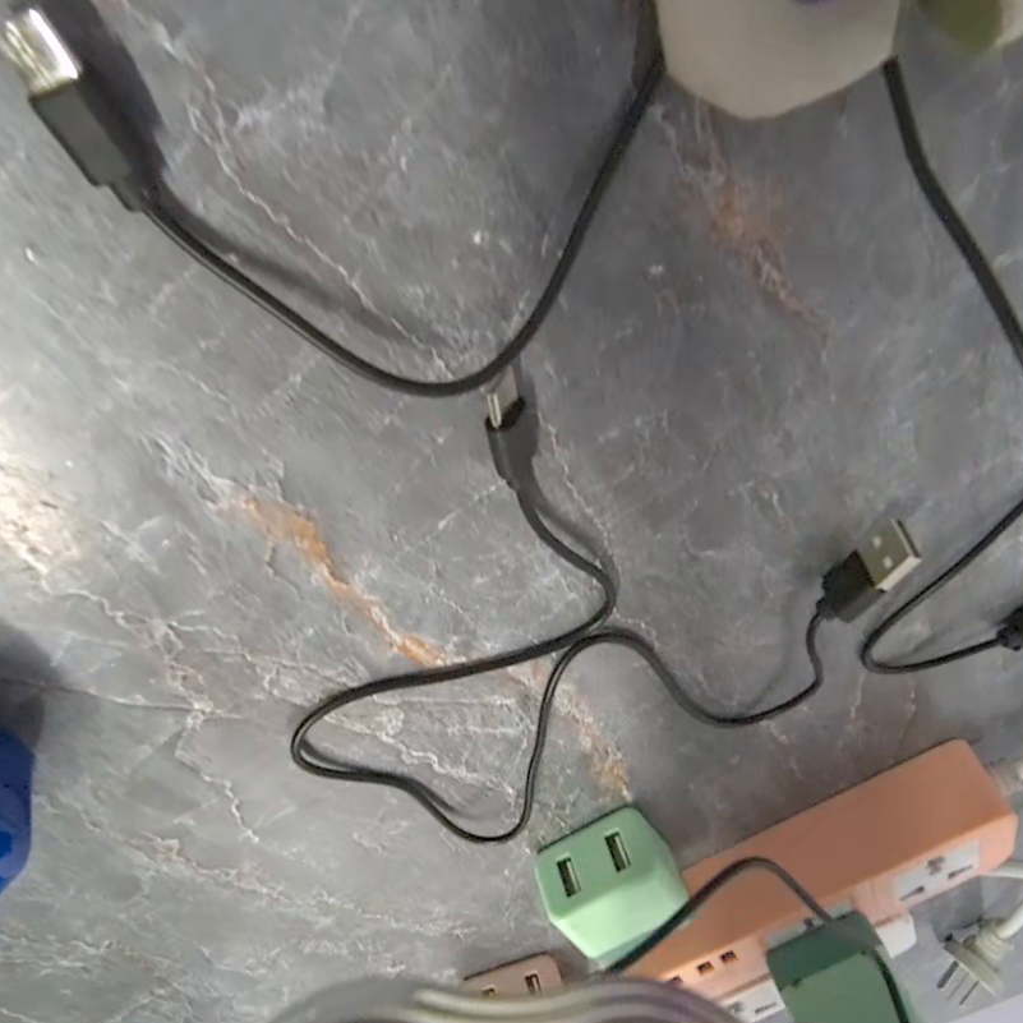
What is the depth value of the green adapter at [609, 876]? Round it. 28 cm
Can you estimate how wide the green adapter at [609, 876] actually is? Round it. 4 cm
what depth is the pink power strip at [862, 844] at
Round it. 31 cm
